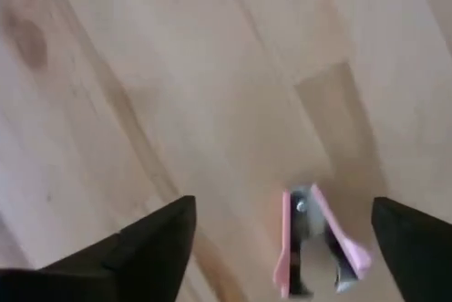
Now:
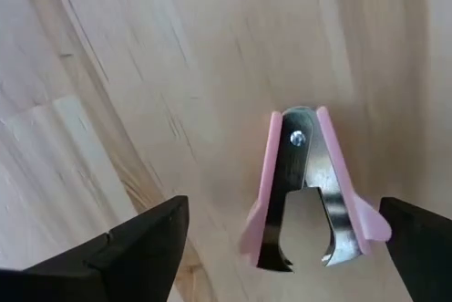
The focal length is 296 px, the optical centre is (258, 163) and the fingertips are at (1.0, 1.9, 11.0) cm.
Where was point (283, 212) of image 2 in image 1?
[300, 254]
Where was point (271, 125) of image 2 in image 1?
[282, 201]
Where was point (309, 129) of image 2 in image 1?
[308, 200]
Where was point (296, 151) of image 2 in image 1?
[302, 215]
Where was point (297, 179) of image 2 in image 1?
[306, 233]
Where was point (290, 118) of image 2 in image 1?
[294, 194]
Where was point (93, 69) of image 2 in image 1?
[169, 180]
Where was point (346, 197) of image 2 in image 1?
[340, 241]
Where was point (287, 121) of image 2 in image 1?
[293, 197]
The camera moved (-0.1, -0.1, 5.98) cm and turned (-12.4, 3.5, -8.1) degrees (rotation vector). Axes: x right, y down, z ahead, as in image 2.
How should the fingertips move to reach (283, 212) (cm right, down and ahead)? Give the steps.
Same point in image 1: (300, 254)
Lens distortion: small
Corrected for the turn = (300, 254) rotated by (12.4, -3.5, 8.1) degrees = (272, 191)
Parallax in y = 191 - 212 = -21 px
Pixels from centre = 191 - 163 = 28 px
Depth = (focal length * move down - pixels from centre * move ahead) / parallax = (296 * (-0.1) - 28 * 5.98) / (-21) = (-29.6 - 167.44) / (-21) = -197.04 / (-21) = 9.4 cm
Right of the camera = (x - centre x) * depth / focal length = (283 - 258) * 9.4 / 296 = 0.8 cm
Down from the camera = (y - centre y) * depth / focal length = (212 - 163) * 9.4 / 296 = 1.6 cm
Offset = (right, down, depth) - fingertips = (0.8, 1.6, 9.4) - (1.0, 1.9, 11.0) = (-0.2, -0.3, -1.6) cm
Between the fingers? yes
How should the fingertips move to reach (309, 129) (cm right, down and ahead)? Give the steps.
Same point in image 1: (308, 200)
Lens distortion: small
Corrected for the turn = (308, 200) rotated by (12.4, -3.5, 8.1) degrees = (288, 141)
Parallax in x = 288 - 309 = -21 px
Pixels from centre = 288 - 258 = 30 px
Depth = (focal length * move right - pixels from centre * move ahead) / parallax = (296 * (-0.1) - 30 * 5.98) / (-21) = (-29.6 - 179.4) / (-21) = -209 / (-21) = 10.0 cm
Right of the camera = (x - centre x) * depth / focal length = (309 - 258) * 10.0 / 296 = 1.7 cm
Down from the camera = (y - centre y) * depth / focal length = (129 - 163) * 10.0 / 296 = -1.1 cm
Offset = (right, down, depth) - fingertips = (1.7, -1.1, 10.0) - (1.0, 1.9, 11.0) = (0.7, -3.0, -1.0) cm
Between the fingers? no
